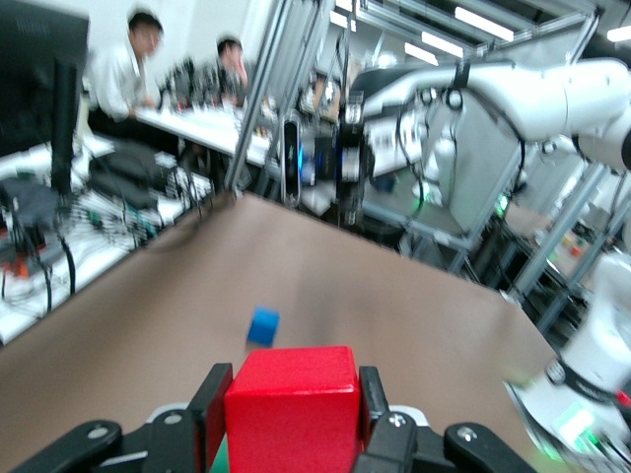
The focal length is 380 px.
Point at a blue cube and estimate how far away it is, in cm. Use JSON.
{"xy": [262, 325], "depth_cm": 73.2}
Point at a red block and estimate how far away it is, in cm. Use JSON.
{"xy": [291, 414], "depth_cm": 13.4}
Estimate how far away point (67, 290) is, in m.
0.681
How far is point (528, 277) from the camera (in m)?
1.630
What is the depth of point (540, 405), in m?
0.862
